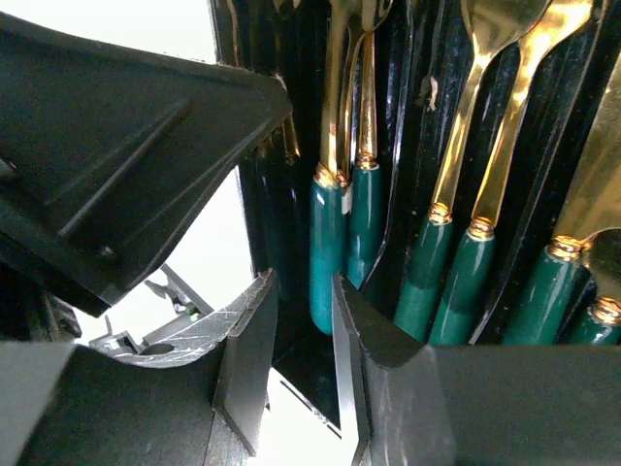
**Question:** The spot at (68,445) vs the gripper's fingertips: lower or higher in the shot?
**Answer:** Lower

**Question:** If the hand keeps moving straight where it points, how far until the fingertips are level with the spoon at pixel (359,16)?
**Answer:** ~0.039 m

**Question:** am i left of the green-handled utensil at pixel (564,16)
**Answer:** Yep

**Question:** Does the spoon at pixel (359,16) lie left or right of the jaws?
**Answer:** Right

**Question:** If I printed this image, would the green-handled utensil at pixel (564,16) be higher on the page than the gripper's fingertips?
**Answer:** Yep

